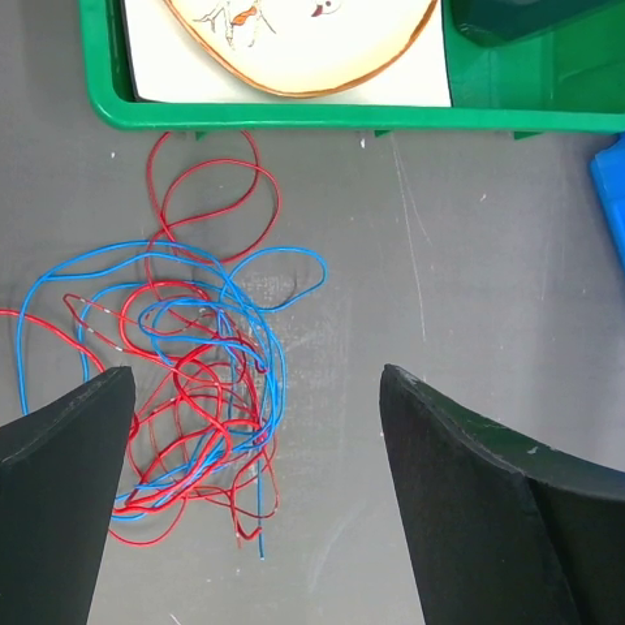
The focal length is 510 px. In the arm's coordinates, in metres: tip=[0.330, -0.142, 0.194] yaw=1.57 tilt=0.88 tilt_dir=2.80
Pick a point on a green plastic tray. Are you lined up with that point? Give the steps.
Green plastic tray: pixel (574, 77)
Where the gripper would land if lowered vertically: (153, 330)
Error right in the picture ~ 0.314 m
Error up in the picture ~ 0.180 m
Picture right, in the arm's axes = (cos(yaw), sin(yaw)) = (cos(1.57), sin(1.57)) = (0.001, 1.000)
Picture up, in the arm's axes = (-sin(yaw), cos(yaw)) = (-1.000, 0.001)
Move = error right * picture right + error up * picture up = 0.314 * (0.001, 1.000) + 0.180 * (-1.000, 0.001) = (-0.180, 0.314) m
Target = tip + move = (0.330, -0.142) + (-0.180, 0.314) = (0.150, 0.172) m
Length of the move = sqrt((-0.180)**2 + 0.314**2) = 0.362 m
Lined up (within 0.02 m)? 0.362 >= 0.02, so no
